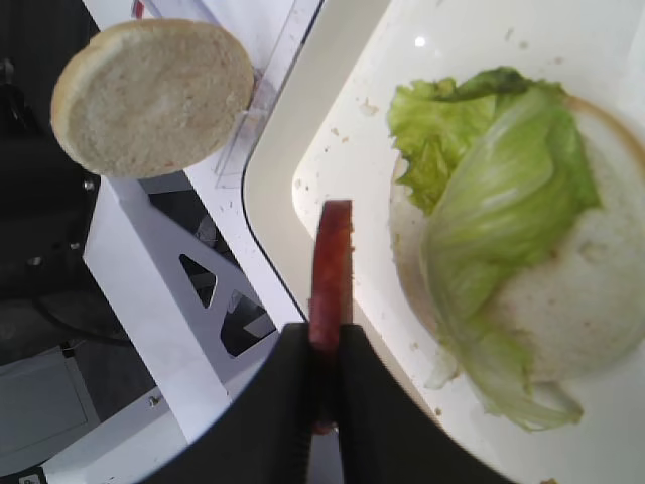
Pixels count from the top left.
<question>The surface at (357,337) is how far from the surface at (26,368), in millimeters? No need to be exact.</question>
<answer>approx 3491 mm</answer>
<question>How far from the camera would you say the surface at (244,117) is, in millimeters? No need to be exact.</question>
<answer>Approximately 226 mm.</answer>
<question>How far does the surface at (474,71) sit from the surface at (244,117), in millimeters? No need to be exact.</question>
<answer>The distance is about 104 mm.</answer>
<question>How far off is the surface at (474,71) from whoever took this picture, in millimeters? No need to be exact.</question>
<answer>171 mm.</answer>
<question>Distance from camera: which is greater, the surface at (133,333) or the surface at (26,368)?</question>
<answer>It would be the surface at (26,368).</answer>
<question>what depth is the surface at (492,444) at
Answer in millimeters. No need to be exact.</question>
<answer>189 mm.</answer>
